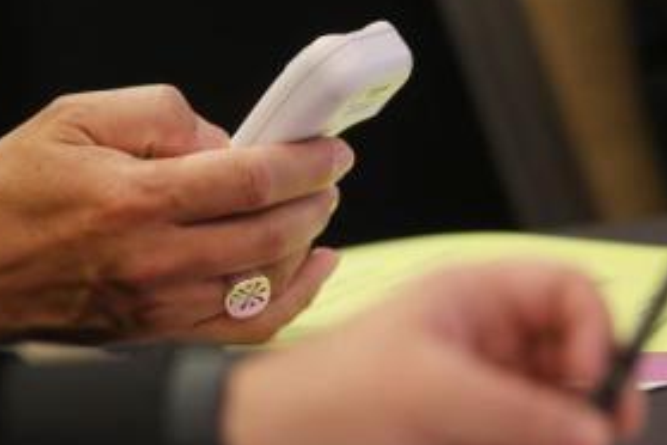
### Which one's further back, the black pen at (658, 307) or the white handheld device at (331, 87)? Use a full sentence.
Of the black pen at (658, 307) and the white handheld device at (331, 87), the more distant from the viewpoint is the white handheld device.

### Need depth of the surface at (29, 379) from the camera. No need to be exact. Use a full sentence.
From the viewpoint of this photo, the surface at (29, 379) is 1048mm away.

### What's the z-distance of the surface at (433, 336) from the camera? No need to be exact. Use a full sentence.
The estimated depth of the surface at (433, 336) from the camera is 1003mm.

